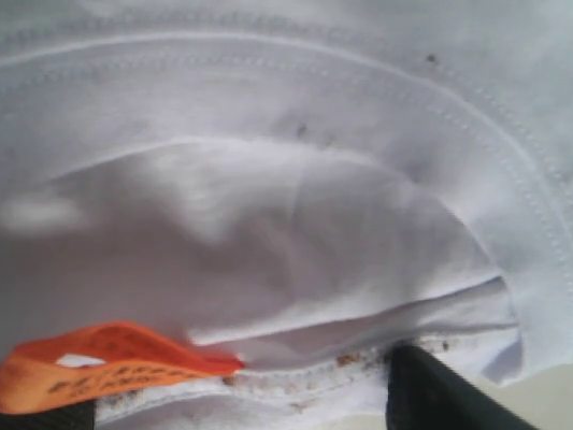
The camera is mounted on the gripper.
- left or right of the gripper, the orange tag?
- Left.
